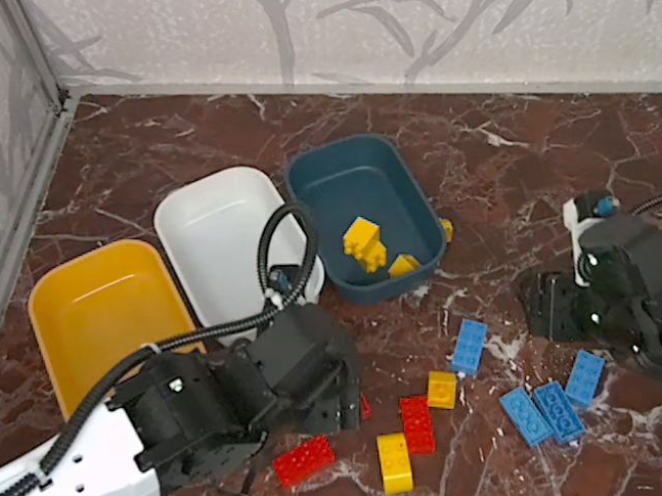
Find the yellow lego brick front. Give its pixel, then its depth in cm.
(394, 454), 84.3 cm
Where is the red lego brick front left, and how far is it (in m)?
(313, 456), 0.843 m
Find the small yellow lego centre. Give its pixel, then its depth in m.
(441, 394), 0.894 m
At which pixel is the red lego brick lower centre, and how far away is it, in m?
(420, 423), 0.863 m
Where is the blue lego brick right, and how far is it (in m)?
(583, 382), 0.903 m
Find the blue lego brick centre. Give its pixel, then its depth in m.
(471, 347), 0.935 m
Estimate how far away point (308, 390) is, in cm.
56.7
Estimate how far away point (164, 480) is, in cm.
49.1
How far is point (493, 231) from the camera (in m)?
1.059
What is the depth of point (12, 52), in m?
1.149
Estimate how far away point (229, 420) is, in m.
0.509
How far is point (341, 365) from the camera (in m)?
0.568
